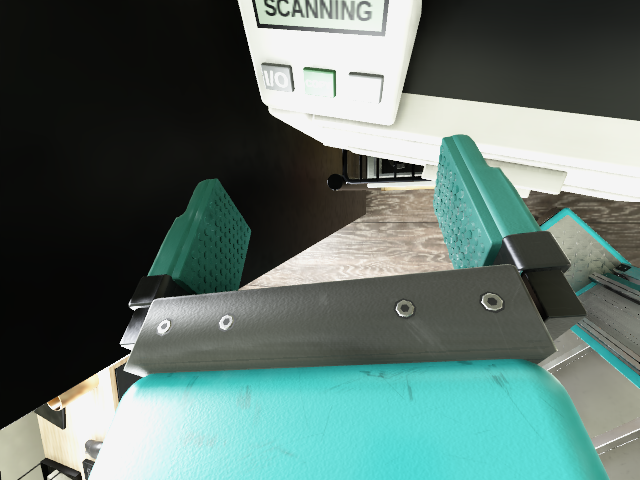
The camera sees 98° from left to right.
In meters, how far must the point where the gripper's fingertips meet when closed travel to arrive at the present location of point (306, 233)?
0.41

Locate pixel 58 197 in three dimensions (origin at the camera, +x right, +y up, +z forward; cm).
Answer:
(-14.6, 2.4, 15.3)

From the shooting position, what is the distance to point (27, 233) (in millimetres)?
141

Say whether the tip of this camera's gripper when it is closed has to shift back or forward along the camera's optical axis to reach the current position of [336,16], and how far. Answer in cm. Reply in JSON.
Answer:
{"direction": "forward", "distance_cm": 3.2}

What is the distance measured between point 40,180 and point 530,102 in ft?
0.98

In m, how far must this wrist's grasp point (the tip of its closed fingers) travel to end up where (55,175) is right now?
0.15

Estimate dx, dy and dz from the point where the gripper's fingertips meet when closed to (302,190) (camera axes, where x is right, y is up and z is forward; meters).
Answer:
(-0.037, 0.069, 0.381)

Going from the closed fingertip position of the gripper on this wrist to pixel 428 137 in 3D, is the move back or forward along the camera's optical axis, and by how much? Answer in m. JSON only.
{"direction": "forward", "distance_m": 0.081}

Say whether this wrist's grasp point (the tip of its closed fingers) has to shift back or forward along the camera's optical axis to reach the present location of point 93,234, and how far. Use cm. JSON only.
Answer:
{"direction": "forward", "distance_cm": 4.2}

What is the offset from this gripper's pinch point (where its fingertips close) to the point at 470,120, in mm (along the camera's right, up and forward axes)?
(104, 64, 71)

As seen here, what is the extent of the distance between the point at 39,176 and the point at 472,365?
20.8 cm

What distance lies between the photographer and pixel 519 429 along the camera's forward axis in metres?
0.04

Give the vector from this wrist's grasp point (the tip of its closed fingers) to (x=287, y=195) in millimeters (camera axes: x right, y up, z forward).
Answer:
(-57, 50, 317)

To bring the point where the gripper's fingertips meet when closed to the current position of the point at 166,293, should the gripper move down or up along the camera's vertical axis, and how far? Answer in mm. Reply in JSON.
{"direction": "down", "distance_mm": 40}

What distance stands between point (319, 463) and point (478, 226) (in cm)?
7.2

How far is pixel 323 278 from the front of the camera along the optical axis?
143.1 cm

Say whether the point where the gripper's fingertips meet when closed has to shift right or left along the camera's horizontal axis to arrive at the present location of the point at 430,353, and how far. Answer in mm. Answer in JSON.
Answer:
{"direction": "right", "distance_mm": 17}

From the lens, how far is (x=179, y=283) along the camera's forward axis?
9.4 centimetres

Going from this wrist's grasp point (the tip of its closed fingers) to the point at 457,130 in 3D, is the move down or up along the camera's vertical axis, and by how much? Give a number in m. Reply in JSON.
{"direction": "up", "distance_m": 0.058}

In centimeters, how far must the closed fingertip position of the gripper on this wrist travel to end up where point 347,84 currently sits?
10.7
